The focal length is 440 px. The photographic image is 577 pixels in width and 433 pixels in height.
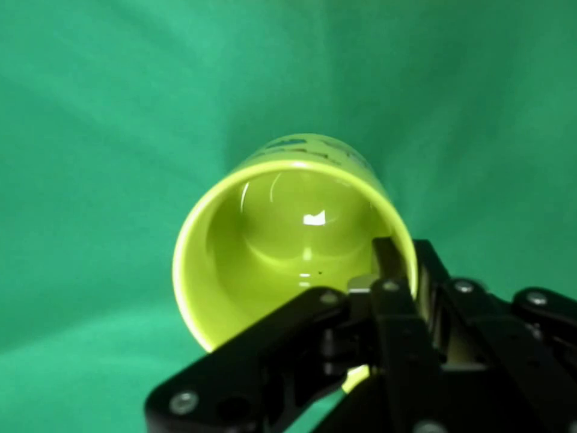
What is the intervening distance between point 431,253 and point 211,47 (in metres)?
0.153

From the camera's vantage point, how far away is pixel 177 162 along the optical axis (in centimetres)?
24.5

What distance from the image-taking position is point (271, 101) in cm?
23.2

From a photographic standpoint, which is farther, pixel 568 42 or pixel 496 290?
pixel 496 290

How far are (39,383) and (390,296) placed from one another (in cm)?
26.7

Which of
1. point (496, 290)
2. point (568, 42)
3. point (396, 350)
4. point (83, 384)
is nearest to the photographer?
point (396, 350)

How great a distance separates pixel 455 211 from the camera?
0.242m

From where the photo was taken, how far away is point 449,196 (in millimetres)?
240

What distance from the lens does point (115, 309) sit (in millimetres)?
274

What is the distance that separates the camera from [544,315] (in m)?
0.108

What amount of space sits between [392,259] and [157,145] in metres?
0.152

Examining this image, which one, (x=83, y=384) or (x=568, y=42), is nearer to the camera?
(x=568, y=42)

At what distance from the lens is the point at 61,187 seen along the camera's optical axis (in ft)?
0.832

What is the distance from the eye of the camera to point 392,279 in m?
0.128

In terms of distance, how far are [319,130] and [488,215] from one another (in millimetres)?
107

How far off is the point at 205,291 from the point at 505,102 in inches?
7.01

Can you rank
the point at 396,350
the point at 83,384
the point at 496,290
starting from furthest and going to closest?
1. the point at 83,384
2. the point at 496,290
3. the point at 396,350

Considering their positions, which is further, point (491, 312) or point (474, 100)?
point (474, 100)

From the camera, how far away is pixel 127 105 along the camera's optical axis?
0.781ft

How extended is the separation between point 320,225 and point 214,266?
65 mm

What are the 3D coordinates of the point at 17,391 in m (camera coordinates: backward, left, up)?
(-0.297, 0.172, -0.112)

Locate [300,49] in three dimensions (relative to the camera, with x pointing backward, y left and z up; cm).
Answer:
(-22.4, -0.6, 8.5)

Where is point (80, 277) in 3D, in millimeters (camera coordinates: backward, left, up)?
(-269, 121, -36)
